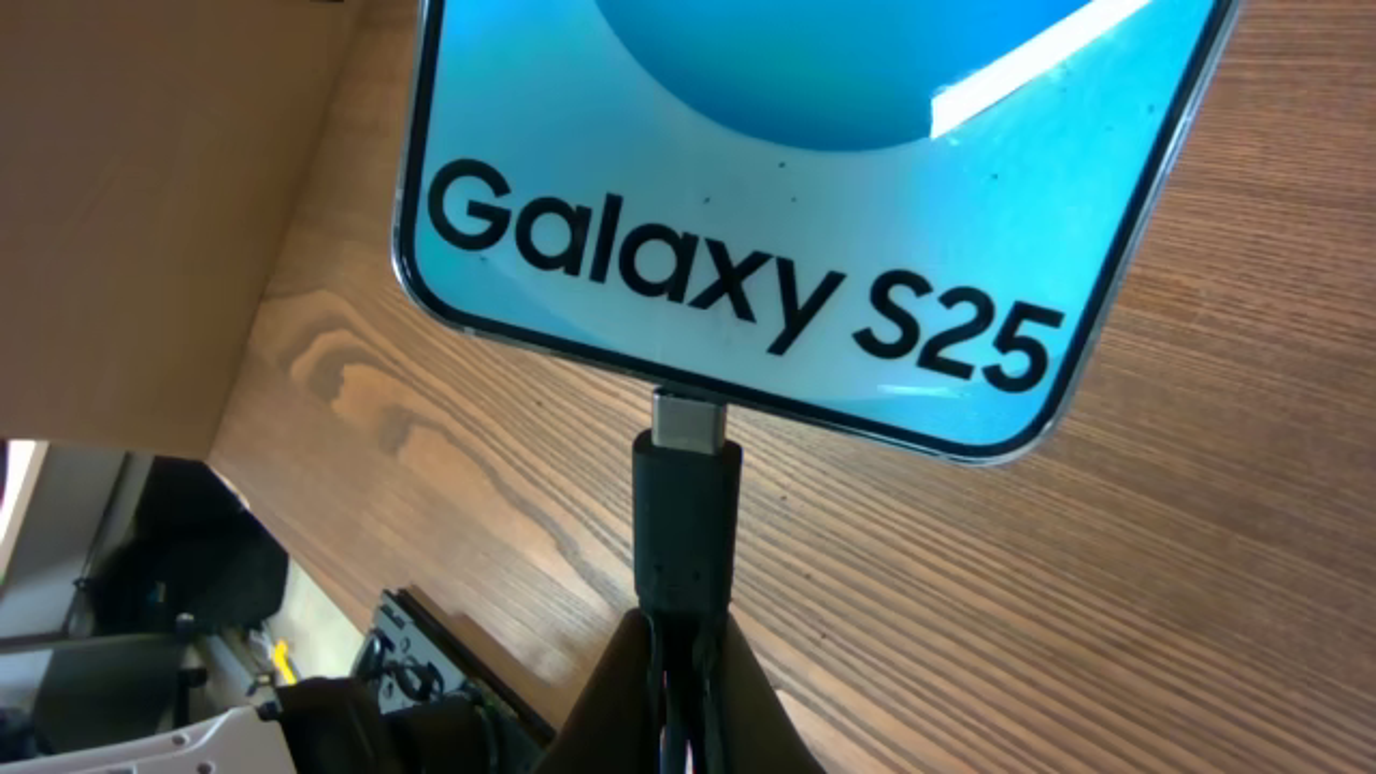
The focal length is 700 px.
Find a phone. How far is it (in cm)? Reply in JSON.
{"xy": [781, 203], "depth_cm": 6.3}
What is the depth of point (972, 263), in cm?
6.2
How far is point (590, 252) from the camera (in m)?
0.07
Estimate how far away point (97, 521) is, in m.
2.00
